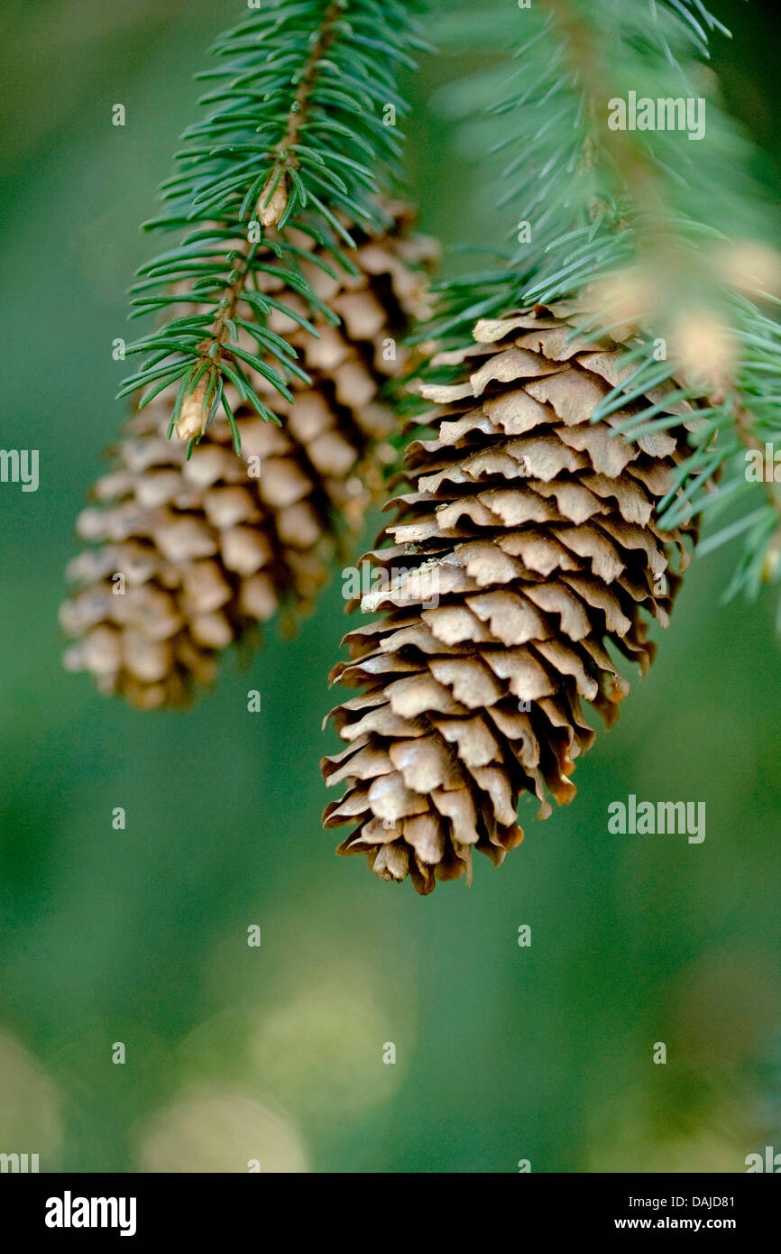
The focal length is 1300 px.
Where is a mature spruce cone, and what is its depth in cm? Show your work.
Location: (503, 602)
Opposite edges: (418, 888), (568, 311)
Size in the image = sqrt((568 - 418)^2 + (888 - 311)^2) = 596 px
Real size ≈ 9.0 cm
Distance from the camera = focal length * real size / size in the image = 1300 * 9.0 / 596 = 19.6 cm
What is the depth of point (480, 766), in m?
0.192
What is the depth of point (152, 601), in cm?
25.8
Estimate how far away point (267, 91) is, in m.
0.209
